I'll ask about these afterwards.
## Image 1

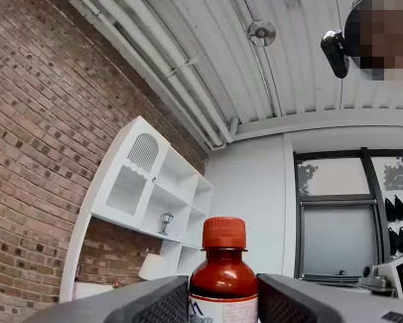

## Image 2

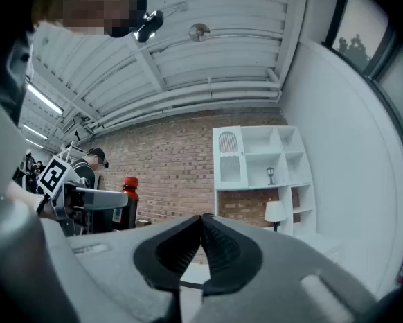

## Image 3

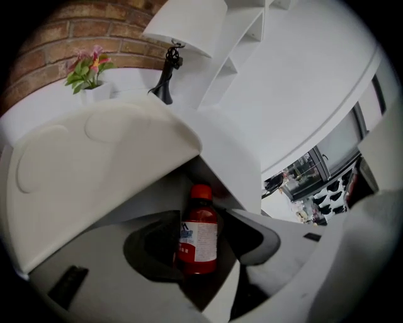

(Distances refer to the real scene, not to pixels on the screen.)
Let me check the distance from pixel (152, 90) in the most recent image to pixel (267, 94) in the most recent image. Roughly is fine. 0.7 m
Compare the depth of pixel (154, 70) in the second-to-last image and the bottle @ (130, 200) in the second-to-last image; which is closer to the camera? the bottle @ (130, 200) in the second-to-last image
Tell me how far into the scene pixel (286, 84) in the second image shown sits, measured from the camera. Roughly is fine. 1.1 m
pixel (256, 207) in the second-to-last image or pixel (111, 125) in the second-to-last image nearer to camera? pixel (256, 207) in the second-to-last image
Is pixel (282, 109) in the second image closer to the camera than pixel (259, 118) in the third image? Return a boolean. false
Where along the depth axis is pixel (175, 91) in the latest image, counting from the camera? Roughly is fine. 0.4 m
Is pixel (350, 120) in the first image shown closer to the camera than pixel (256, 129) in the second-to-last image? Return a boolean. false
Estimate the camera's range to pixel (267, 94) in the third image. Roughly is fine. 0.5 m
